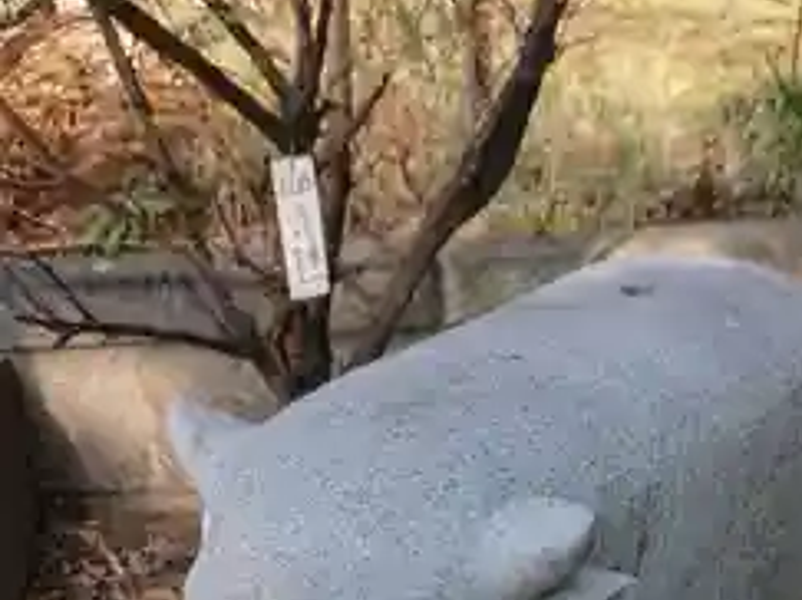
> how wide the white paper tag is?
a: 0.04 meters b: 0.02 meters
a
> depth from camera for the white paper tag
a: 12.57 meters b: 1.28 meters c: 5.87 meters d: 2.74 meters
d
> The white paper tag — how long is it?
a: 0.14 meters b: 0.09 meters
a
